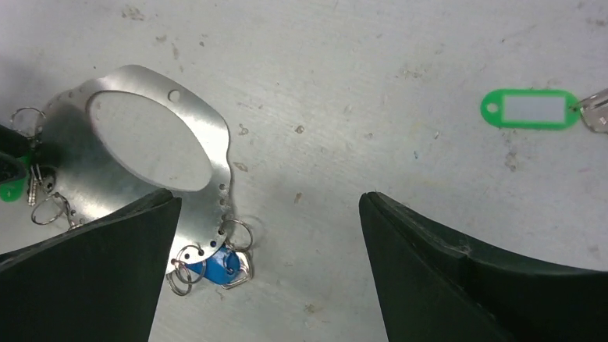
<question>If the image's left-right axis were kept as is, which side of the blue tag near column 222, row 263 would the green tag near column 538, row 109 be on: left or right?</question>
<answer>right</answer>
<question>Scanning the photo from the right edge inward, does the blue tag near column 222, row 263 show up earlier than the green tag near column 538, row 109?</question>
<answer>no</answer>
